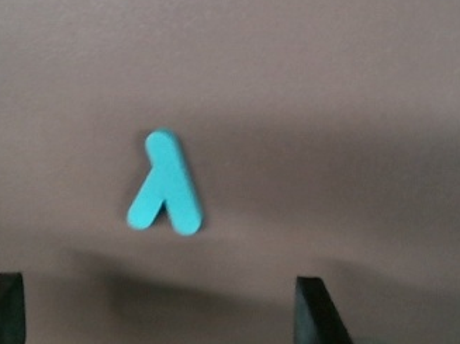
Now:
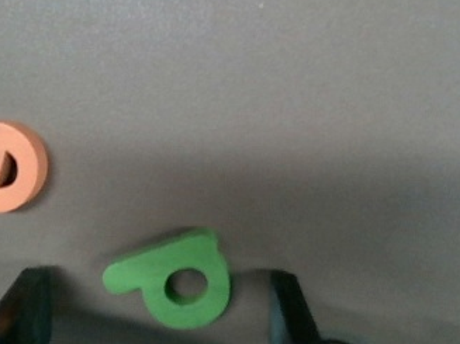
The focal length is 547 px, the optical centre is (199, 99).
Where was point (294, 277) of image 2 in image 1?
on the gripper
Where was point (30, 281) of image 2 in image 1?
on the gripper
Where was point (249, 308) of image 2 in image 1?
out of view
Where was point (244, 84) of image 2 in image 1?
out of view
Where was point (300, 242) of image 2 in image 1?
out of view
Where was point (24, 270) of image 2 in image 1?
on the gripper
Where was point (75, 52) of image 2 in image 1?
out of view
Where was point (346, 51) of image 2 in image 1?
out of view
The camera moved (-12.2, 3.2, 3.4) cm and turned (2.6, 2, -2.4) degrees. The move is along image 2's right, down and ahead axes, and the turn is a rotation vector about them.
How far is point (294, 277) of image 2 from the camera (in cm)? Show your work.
Match in image 1: it moves with the camera, so can't triangulate
Estimated depth ≈ 14.7 cm
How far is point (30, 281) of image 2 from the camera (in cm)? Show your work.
Match in image 1: it moves with the camera, so can't triangulate
Estimated depth ≈ 14.5 cm
